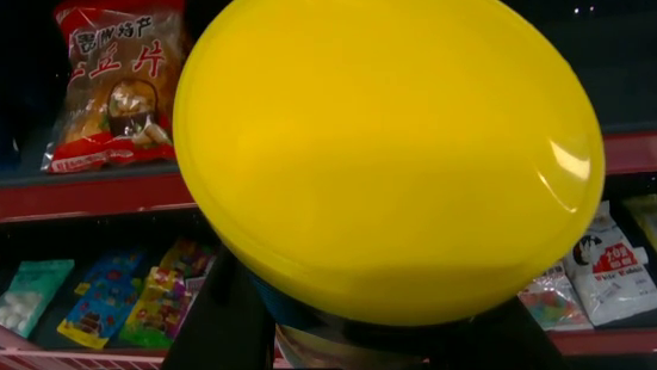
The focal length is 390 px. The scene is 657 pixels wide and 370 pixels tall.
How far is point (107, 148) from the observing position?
43.3 centimetres

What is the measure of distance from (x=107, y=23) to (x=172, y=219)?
0.469m

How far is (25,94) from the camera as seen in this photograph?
1.905ft

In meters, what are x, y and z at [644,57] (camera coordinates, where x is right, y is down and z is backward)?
(0.397, -0.159, -0.511)

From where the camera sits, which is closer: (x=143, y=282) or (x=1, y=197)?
(x=1, y=197)

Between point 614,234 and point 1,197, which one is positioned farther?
point 614,234

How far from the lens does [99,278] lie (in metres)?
0.791

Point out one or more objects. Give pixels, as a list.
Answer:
- cart [4,363]

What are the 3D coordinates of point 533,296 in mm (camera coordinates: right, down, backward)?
(355, 193, -677)

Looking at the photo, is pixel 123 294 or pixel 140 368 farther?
pixel 123 294

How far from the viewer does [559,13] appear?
604mm

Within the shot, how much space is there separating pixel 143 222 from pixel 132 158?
492 millimetres

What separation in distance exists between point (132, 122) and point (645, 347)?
857 millimetres

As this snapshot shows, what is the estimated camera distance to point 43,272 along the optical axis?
2.781 feet

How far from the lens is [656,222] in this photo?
2.519 ft

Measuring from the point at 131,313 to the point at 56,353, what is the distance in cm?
27.6

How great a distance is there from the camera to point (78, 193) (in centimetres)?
42.9

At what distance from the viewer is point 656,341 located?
66.1 centimetres
